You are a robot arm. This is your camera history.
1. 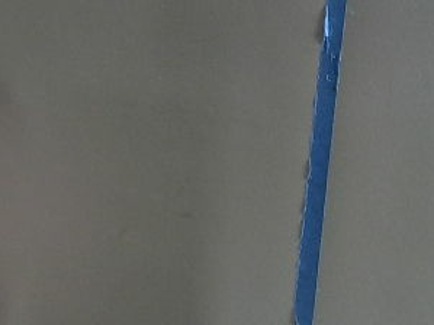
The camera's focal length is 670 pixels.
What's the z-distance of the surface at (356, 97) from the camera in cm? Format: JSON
{"estimate_cm": 33}
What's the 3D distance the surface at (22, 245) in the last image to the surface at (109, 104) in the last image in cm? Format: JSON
{"estimate_cm": 8}
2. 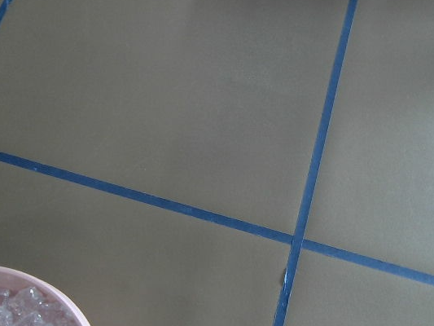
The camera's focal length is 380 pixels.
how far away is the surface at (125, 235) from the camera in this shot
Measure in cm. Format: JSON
{"estimate_cm": 39}
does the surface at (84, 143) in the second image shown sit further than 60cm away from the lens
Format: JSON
{"estimate": false}
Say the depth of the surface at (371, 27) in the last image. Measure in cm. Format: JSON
{"estimate_cm": 46}
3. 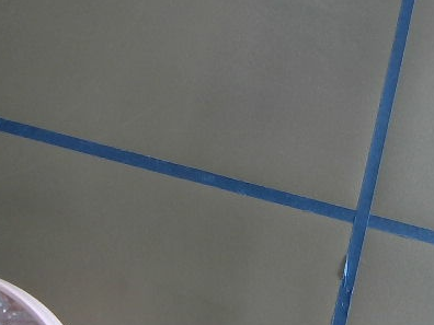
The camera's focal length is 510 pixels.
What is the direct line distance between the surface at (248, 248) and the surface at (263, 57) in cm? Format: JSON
{"estimate_cm": 15}
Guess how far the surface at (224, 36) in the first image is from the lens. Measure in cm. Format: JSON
{"estimate_cm": 33}
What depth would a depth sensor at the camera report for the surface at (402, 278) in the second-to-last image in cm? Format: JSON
{"estimate_cm": 39}
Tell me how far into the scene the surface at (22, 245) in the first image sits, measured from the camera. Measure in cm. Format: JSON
{"estimate_cm": 35}
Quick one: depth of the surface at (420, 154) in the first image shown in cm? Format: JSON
{"estimate_cm": 33}
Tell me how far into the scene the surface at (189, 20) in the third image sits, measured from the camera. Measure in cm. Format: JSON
{"estimate_cm": 41}
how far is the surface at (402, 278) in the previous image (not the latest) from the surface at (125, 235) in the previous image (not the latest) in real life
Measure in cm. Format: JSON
{"estimate_cm": 29}
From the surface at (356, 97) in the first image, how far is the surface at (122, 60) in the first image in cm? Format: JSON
{"estimate_cm": 12}
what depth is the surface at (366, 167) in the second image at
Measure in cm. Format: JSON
{"estimate_cm": 42}
